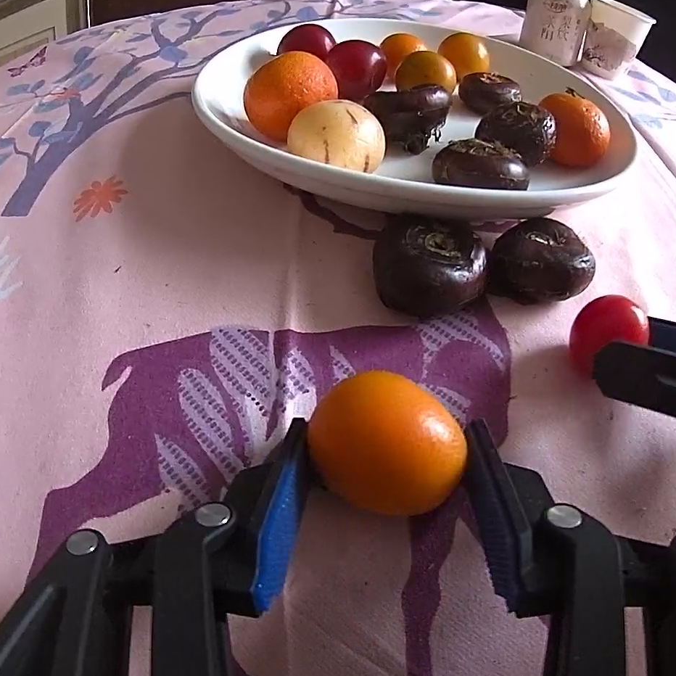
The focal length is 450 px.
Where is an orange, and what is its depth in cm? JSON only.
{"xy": [386, 446], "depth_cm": 9.8}
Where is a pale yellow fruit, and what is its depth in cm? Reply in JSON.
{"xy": [329, 131], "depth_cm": 16.4}
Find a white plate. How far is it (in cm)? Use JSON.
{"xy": [402, 184], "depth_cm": 14.6}
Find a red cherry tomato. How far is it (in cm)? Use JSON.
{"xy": [611, 318], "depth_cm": 13.6}
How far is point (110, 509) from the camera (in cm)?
10.4
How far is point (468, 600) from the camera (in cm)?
10.1
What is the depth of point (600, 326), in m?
0.137
